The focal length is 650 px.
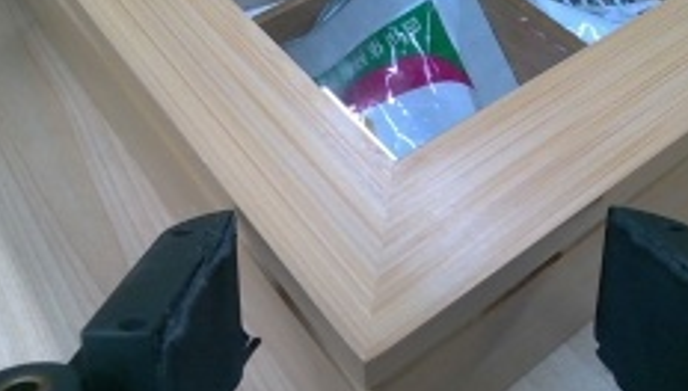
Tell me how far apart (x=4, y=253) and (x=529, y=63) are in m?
0.17

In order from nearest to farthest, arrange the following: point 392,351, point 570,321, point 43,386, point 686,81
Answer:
point 43,386, point 392,351, point 686,81, point 570,321

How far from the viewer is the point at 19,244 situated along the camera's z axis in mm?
204

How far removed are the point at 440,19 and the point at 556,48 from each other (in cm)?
2.8

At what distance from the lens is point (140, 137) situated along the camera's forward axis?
176 millimetres

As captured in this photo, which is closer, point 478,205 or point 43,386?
point 43,386

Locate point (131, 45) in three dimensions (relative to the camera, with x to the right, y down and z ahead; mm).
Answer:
(-39, -28, 121)

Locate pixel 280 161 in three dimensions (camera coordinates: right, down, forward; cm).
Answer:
(-1.0, -0.5, 10.2)

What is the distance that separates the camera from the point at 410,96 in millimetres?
149

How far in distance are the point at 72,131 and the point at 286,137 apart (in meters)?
0.15

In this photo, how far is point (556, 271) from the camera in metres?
0.10

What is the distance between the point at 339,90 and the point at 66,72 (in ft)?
0.47

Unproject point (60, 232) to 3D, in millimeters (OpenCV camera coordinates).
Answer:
(-89, 12, 205)

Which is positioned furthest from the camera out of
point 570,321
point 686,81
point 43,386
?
point 570,321

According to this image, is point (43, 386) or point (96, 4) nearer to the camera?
point (43, 386)

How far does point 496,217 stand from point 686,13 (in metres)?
0.06

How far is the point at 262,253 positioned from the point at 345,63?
0.237 ft

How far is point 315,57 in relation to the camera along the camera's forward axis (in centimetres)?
14.3

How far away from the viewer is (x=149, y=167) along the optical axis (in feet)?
0.64

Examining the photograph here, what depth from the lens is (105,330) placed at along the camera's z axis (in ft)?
0.21

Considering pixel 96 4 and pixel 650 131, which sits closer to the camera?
pixel 650 131

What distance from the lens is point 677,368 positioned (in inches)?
3.04

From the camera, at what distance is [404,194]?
98mm
